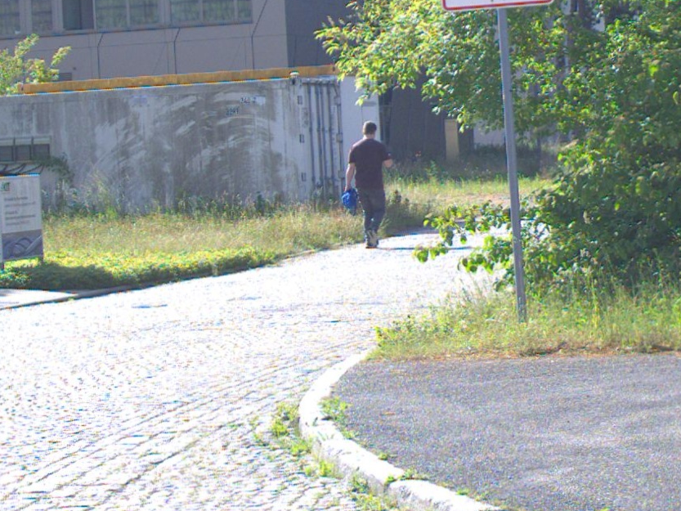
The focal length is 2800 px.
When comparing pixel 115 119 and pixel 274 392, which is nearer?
pixel 274 392

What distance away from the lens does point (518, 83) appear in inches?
801

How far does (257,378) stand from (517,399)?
141 inches

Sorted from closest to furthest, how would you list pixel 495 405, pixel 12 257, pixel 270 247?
pixel 495 405
pixel 12 257
pixel 270 247

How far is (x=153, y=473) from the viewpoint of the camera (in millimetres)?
13270

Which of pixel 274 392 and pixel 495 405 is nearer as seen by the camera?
pixel 495 405

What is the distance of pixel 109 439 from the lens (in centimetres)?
1493

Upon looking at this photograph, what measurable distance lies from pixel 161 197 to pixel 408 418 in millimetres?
33298

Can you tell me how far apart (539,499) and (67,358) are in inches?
390

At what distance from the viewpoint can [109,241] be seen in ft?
131

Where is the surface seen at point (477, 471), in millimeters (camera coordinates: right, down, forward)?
(580, 914, 11943)

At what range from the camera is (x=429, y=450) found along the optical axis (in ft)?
42.1

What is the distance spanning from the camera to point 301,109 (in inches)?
1835

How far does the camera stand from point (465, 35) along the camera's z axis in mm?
20063

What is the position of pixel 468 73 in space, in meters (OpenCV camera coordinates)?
(0.95, -1.35, 20.90)

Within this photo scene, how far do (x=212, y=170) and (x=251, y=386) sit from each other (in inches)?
1172

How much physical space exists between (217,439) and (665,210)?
6772 mm

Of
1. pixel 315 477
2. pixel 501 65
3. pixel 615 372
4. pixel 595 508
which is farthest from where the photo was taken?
pixel 501 65

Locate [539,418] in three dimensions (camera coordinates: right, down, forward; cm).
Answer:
(99, 80, 1387)

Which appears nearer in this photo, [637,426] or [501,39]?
[637,426]

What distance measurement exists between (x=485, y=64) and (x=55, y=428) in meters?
6.53

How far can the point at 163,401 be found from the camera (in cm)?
1662

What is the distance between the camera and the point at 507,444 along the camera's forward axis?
42.2 feet
